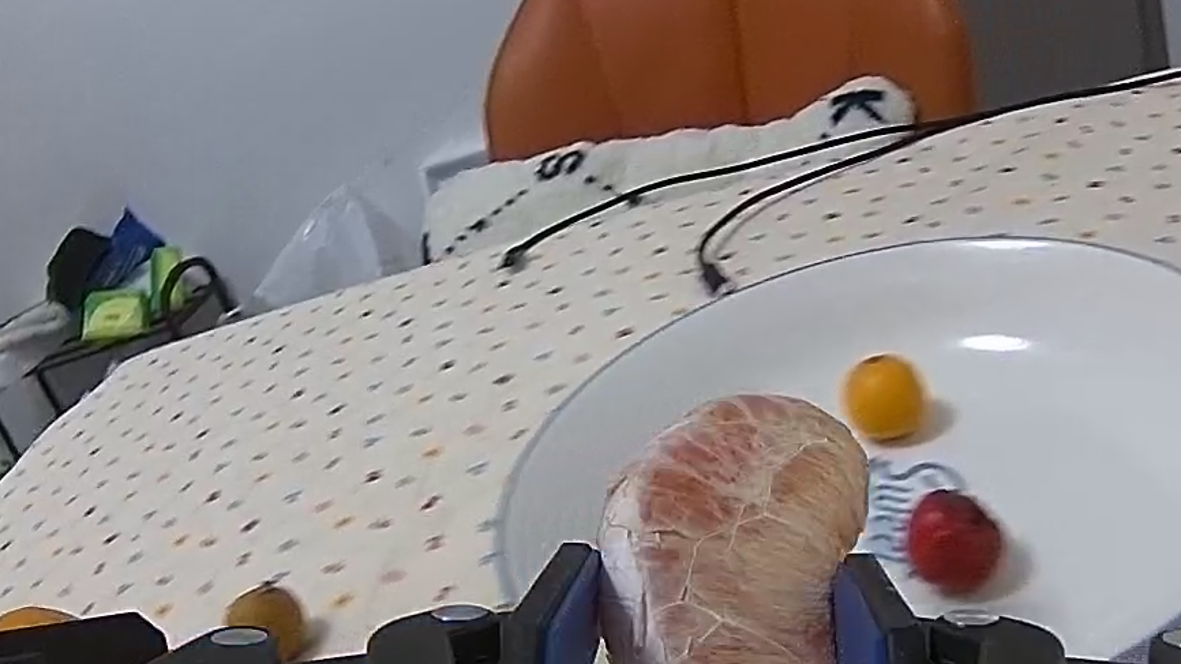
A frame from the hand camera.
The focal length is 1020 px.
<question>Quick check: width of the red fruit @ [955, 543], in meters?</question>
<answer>0.025 m.</answer>
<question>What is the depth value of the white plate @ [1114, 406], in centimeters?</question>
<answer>27.1 cm.</answer>
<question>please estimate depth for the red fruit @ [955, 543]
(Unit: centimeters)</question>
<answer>22.8 cm.</answer>
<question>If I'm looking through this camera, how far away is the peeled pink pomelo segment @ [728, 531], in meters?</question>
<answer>0.130 m.</answer>
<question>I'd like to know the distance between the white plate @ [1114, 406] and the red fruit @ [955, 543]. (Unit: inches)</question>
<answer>3.0 in.</answer>
